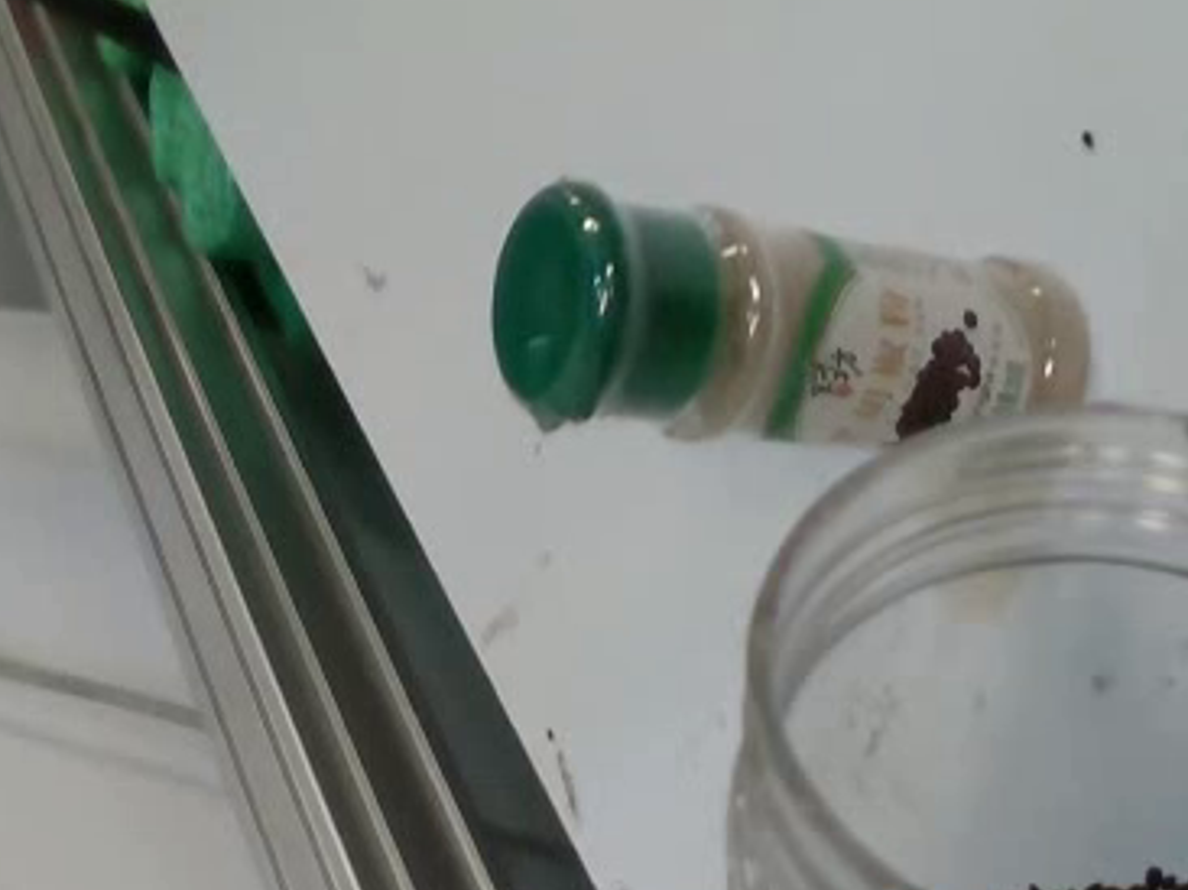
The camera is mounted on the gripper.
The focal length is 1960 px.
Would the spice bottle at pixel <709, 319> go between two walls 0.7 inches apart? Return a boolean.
false
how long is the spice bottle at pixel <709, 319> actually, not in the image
close to 4.3 inches
